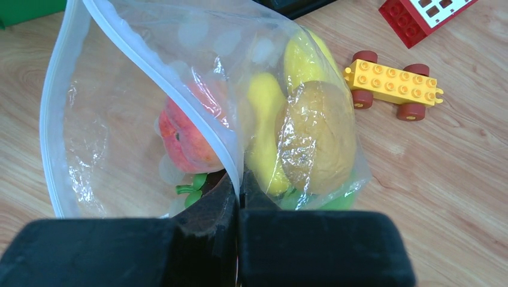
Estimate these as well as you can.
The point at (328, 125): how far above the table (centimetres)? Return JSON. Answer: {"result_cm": 11}
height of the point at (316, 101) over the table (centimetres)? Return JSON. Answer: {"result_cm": 11}
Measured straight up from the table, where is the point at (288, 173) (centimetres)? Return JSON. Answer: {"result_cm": 11}
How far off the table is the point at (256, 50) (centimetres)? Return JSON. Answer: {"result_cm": 10}
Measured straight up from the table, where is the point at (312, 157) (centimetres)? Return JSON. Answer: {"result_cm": 11}
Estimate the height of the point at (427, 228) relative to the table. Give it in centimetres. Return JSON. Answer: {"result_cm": 0}
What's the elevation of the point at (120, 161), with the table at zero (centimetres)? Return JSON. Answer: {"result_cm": 0}
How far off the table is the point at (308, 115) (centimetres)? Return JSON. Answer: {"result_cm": 11}
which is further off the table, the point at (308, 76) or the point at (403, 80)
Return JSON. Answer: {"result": "point at (308, 76)"}
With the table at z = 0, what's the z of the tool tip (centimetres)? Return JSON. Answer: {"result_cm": 13}
